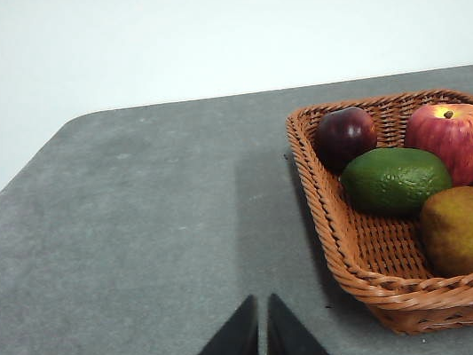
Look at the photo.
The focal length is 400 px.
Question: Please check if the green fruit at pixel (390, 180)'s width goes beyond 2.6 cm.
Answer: yes

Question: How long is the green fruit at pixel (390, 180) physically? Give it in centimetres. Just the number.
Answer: 8.4

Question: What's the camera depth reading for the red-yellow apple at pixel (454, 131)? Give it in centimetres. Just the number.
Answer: 32.6

